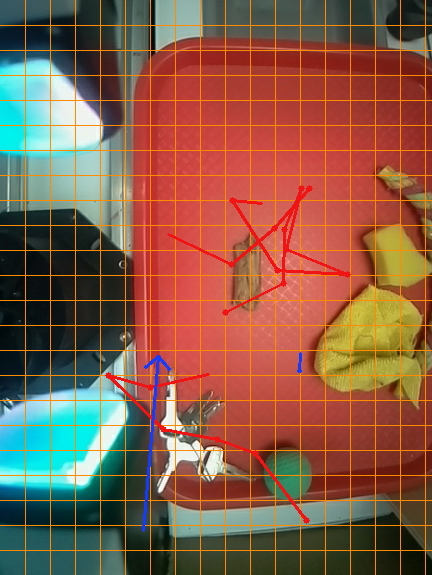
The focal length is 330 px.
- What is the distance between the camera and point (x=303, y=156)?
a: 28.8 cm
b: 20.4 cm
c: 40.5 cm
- a: 28.8 cm
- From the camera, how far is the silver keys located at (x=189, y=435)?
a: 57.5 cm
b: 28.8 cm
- b: 28.8 cm
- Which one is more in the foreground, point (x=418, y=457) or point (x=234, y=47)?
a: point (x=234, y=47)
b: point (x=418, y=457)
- a: point (x=234, y=47)
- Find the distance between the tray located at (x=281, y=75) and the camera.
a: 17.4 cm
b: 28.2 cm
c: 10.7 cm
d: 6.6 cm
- b: 28.2 cm
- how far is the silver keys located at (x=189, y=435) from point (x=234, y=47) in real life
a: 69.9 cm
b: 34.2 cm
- b: 34.2 cm
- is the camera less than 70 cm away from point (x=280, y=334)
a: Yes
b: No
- a: Yes
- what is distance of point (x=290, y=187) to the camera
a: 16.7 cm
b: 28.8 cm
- b: 28.8 cm
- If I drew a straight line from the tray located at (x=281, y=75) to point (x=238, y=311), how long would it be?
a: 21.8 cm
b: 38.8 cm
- a: 21.8 cm
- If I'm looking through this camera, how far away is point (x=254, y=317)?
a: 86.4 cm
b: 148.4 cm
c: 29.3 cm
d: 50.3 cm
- c: 29.3 cm
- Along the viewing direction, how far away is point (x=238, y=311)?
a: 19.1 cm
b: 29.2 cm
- b: 29.2 cm
